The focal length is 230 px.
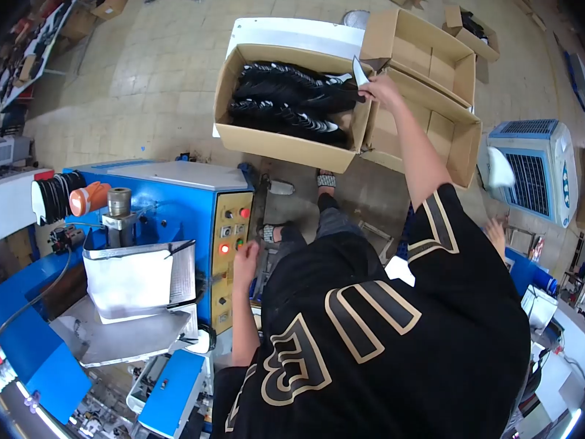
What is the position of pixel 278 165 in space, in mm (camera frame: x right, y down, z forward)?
(-93, -355, 1462)

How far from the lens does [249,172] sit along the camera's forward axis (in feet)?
5.129

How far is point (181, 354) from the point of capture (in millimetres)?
1146

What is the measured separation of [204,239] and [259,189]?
2.865 ft

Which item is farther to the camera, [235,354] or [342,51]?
[342,51]

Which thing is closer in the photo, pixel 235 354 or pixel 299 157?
pixel 235 354

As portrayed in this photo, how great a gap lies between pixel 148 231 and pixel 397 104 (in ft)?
3.059

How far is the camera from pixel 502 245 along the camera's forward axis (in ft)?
1.814

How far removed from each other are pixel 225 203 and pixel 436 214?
0.711 m

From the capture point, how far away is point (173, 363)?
1091 mm

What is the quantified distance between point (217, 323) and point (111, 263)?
25.75 inches

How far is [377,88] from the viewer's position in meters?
0.426

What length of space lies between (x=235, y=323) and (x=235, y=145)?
532mm

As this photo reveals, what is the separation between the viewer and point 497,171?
539 millimetres

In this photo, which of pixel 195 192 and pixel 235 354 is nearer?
pixel 235 354

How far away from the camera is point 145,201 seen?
77.4 cm

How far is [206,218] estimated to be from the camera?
2.527 ft

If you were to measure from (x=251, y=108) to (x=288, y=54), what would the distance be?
0.245 metres

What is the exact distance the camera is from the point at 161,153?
167.5 centimetres

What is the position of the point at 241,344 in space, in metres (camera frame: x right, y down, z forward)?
(-0.120, 0.293, 0.459)

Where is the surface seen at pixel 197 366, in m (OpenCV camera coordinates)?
(-0.618, 0.952, 1.138)
